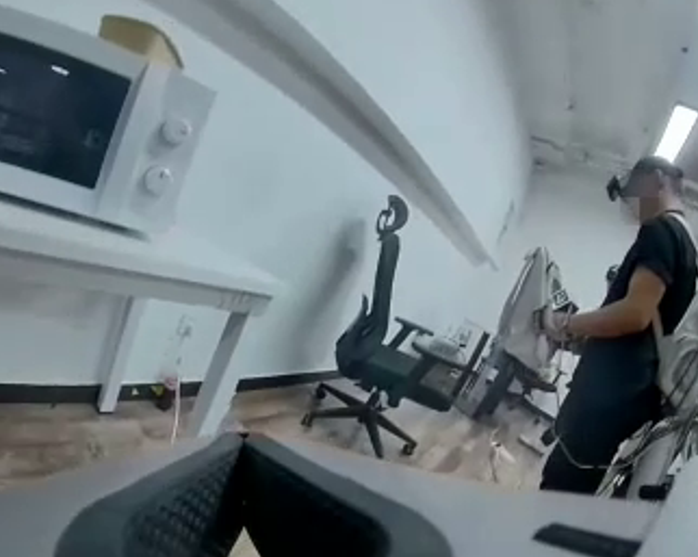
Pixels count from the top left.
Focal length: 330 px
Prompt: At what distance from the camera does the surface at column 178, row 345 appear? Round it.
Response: 1.15 metres

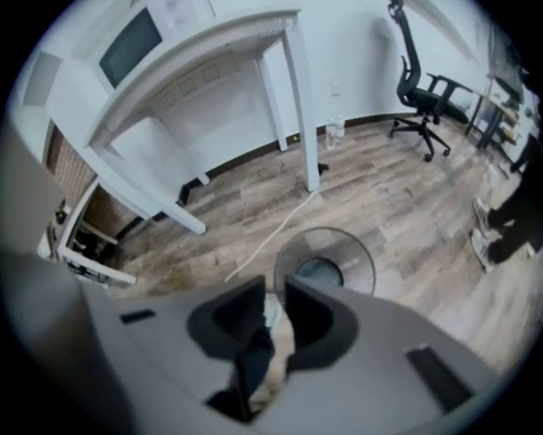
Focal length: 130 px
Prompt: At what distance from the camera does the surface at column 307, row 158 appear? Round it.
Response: 0.53 metres

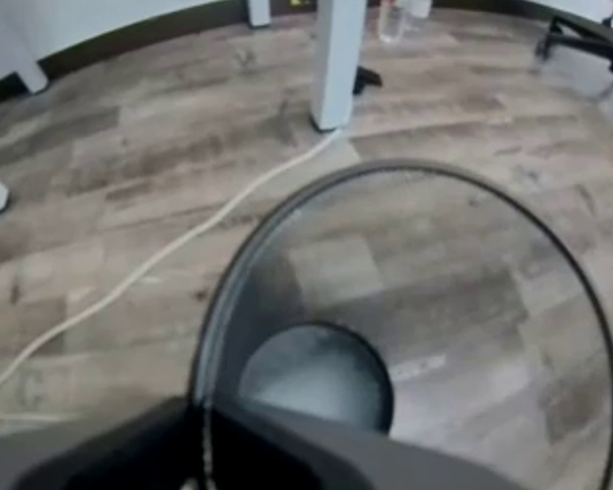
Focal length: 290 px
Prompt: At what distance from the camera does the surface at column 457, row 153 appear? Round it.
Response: 0.58 metres

